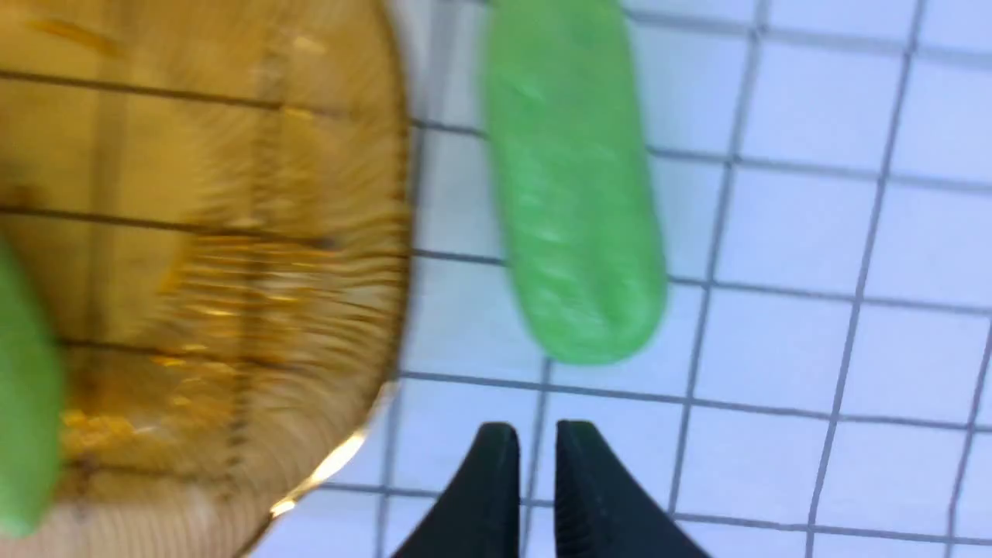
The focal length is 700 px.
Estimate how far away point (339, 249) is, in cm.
21.5
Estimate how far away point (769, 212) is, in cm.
22.3
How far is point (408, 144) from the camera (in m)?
0.21
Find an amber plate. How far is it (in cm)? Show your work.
Location: (204, 214)
Edge pixels: (31, 279), (407, 279)
Size in the image = 407 - 31 = 376 px
Physical size: about 11.4 cm
Depth = focal length * physical size / size in the image = 700 * 11.4 / 376 = 21.2 cm
